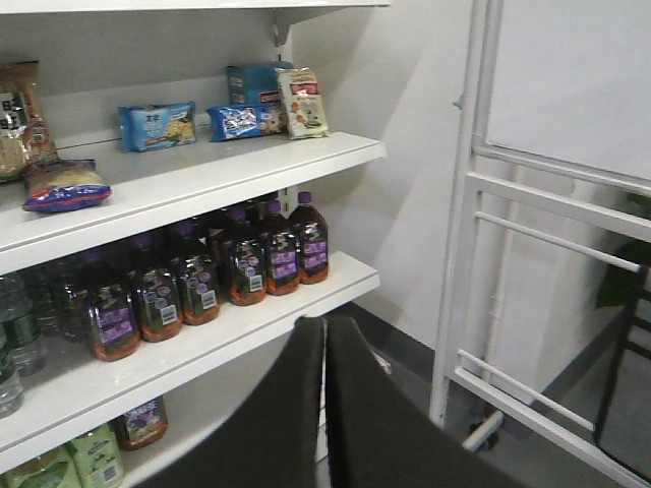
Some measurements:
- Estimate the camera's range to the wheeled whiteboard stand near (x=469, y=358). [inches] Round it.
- about 35 in
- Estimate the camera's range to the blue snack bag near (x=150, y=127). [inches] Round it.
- about 39 in
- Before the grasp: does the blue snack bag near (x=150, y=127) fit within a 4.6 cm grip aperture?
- no
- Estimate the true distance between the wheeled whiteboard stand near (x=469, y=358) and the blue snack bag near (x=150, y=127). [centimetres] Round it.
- about 75 cm
